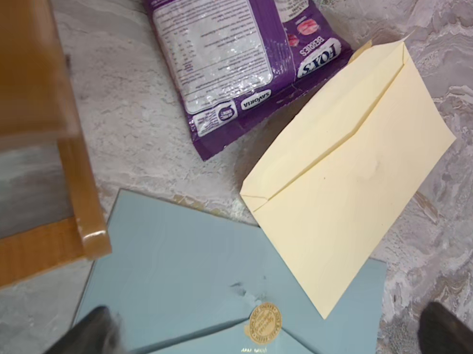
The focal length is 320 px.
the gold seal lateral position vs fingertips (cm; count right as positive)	-0.3
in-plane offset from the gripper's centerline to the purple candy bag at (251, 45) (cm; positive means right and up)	-1.0, +4.6
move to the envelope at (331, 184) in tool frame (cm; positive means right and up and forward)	+5.0, -6.0, +15.1
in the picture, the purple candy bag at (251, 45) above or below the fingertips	above
